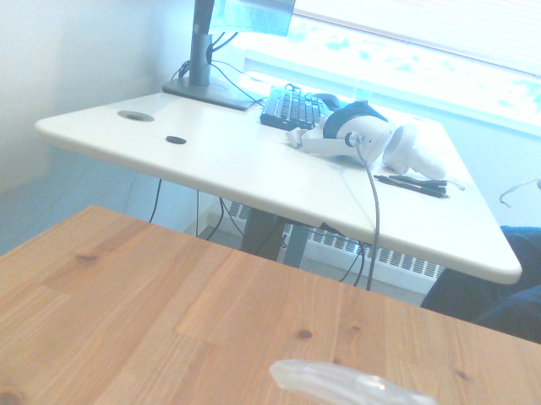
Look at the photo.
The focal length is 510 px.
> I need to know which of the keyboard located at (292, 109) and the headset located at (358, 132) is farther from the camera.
keyboard
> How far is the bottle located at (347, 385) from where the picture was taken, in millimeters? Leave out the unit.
431
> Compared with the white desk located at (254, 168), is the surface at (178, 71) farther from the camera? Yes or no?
yes
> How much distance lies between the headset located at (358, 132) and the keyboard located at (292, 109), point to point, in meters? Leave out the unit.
0.47
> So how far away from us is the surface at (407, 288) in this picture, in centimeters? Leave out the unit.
236
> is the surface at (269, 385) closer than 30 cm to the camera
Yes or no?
no
